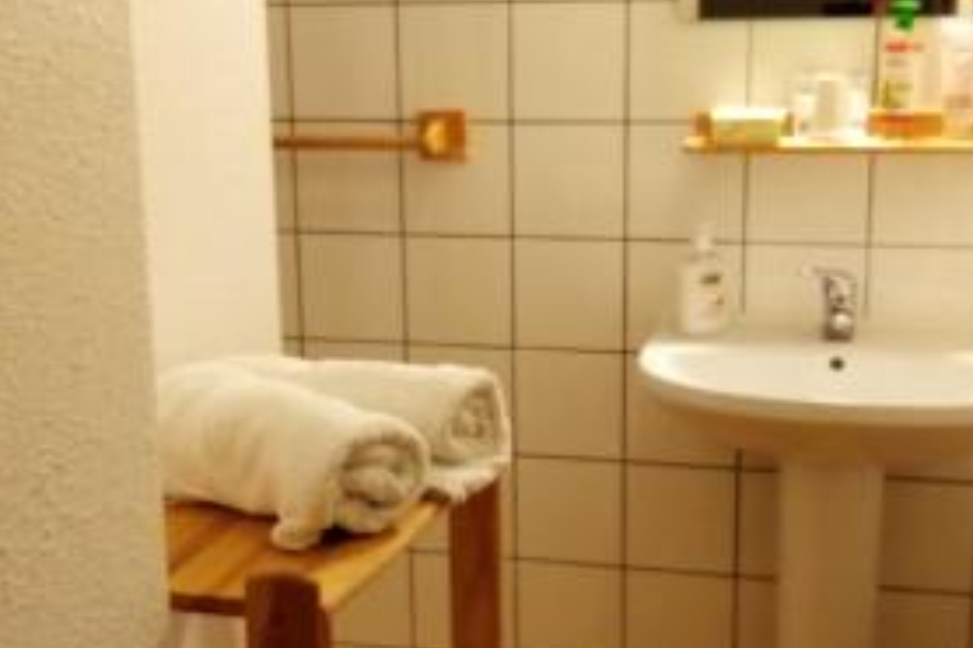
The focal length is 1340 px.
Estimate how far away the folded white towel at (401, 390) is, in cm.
117.8
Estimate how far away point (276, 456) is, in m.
1.05
